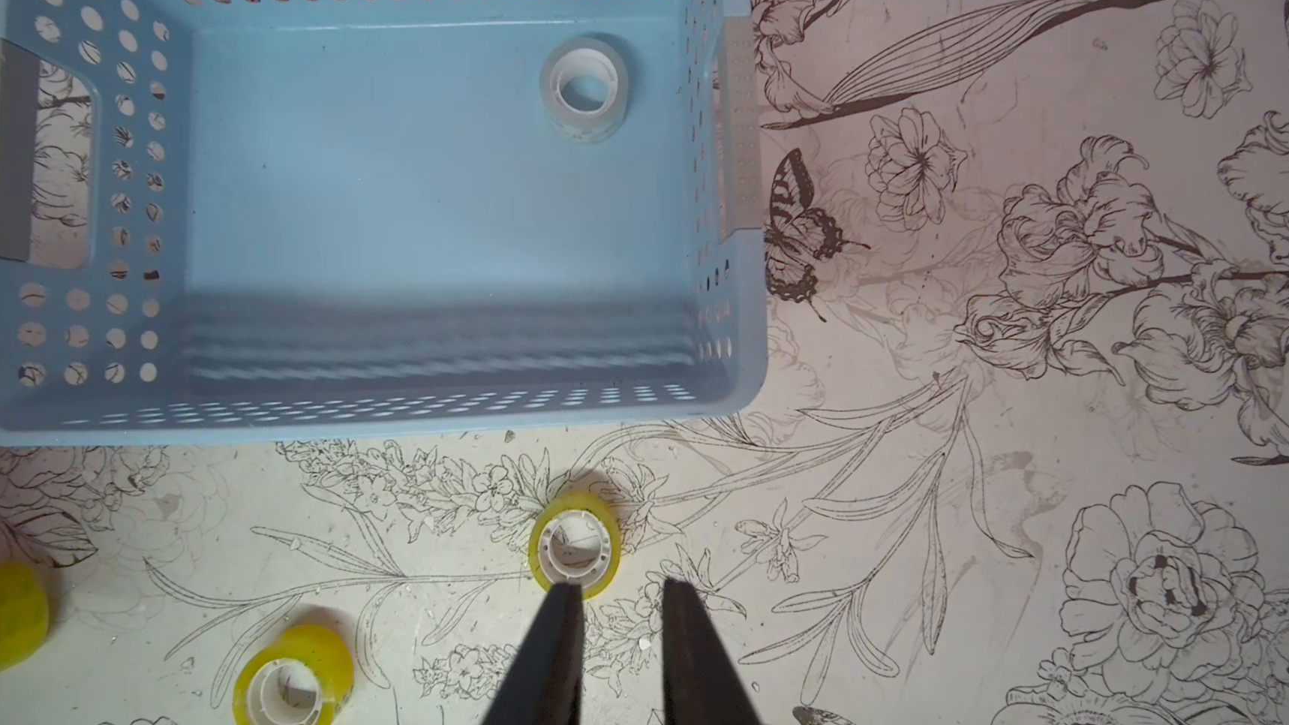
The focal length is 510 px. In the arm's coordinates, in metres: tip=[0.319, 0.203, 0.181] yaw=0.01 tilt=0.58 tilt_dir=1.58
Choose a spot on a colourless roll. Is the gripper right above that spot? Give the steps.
Colourless roll: at (586, 88)
Where the gripper would land: (623, 472)
Offset right in the picture ≈ -0.022 m
Offset up in the picture ≈ 0.194 m
Picture right, in the arm's axes = (cos(yaw), sin(yaw)) = (cos(0.01), sin(0.01)) = (1.000, 0.010)
Picture up, in the arm's axes = (-sin(yaw), cos(yaw)) = (-0.010, 1.000)
Move = offset right × picture right + offset up × picture up = -0.022 × (1.000, 0.010) + 0.194 × (-0.010, 1.000) = (-0.024, 0.194) m
Goal = tip + move = (0.319, 0.203) + (-0.024, 0.194) = (0.295, 0.397) m
Distance to move = √((-0.024)² + 0.194²) = 0.195 m
Lined up (within 0.02 m)? 0.195 ≥ 0.02, so no
